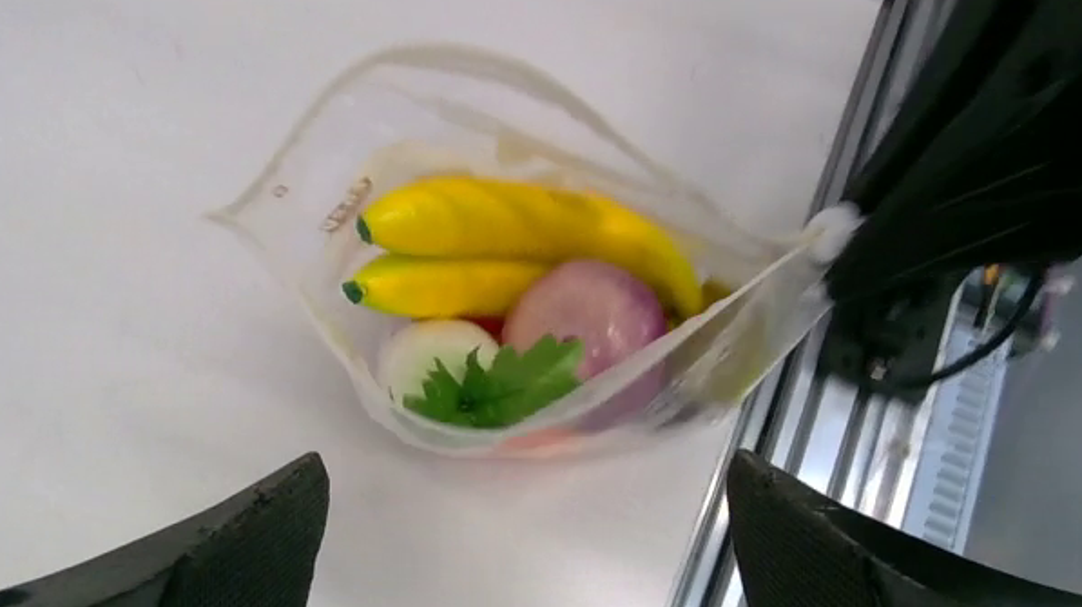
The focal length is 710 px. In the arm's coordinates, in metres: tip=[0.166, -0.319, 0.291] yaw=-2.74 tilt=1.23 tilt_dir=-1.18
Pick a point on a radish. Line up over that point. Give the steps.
Radish: pixel (408, 356)
Spot straight below the gripper: (518, 577)
Offset right in the picture ~ -0.050 m
Offset up in the picture ~ 0.085 m
Picture right, in the arm's axes = (cos(yaw), sin(yaw)) = (cos(-2.74), sin(-2.74)) = (-0.920, -0.391)
Picture up, in the arm's axes = (-sin(yaw), cos(yaw)) = (0.391, -0.920)
Move = offset right * picture right + offset up * picture up = -0.050 * (-0.920, -0.391) + 0.085 * (0.391, -0.920) = (0.079, -0.059) m
New position = tip + move = (0.166, -0.319) + (0.079, -0.059) = (0.245, -0.378) m
Distance to move = sqrt(0.079**2 + (-0.059)**2) = 0.099 m
Lined up already (within 0.02 m)? 0.099 >= 0.02, so no
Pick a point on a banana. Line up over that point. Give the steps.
Banana: pixel (408, 287)
Spot straight below the gripper: (518, 577)
Offset right in the picture ~ -0.050 m
Offset up in the picture ~ 0.115 m
Picture right, in the arm's axes = (cos(yaw), sin(yaw)) = (cos(-2.74), sin(-2.74)) = (-0.920, -0.391)
Picture up, in the arm's axes = (-sin(yaw), cos(yaw)) = (0.391, -0.920)
Move = offset right * picture right + offset up * picture up = -0.050 * (-0.920, -0.391) + 0.115 * (0.391, -0.920) = (0.091, -0.086) m
New position = tip + move = (0.166, -0.319) + (0.091, -0.086) = (0.257, -0.405) m
Distance to move = sqrt(0.091**2 + (-0.086)**2) = 0.125 m
Lined up already (within 0.02 m)? 0.125 >= 0.02, so no
